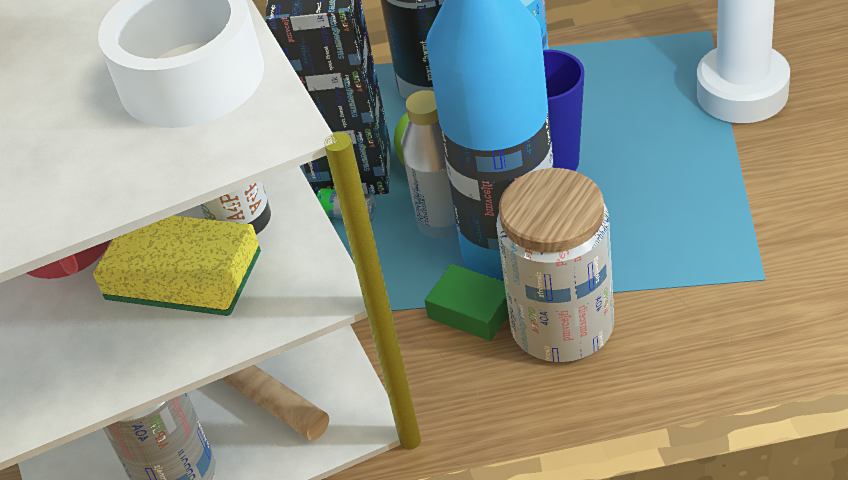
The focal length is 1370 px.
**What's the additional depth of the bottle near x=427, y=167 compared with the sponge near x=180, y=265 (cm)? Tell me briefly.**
18.8 centimetres farther.

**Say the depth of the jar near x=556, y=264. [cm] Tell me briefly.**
About 101.8 centimetres from the camera.

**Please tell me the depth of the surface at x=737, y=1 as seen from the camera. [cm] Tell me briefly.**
Around 119.3 centimetres.

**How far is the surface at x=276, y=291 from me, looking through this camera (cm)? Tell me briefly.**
It's 98.1 centimetres away.

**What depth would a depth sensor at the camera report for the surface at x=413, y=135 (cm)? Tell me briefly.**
Looks like 115.0 centimetres.

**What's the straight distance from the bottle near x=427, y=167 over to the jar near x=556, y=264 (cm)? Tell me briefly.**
It comes to 18.9 centimetres.

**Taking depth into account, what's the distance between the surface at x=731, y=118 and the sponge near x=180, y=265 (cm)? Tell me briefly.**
Looks like 56.1 centimetres.

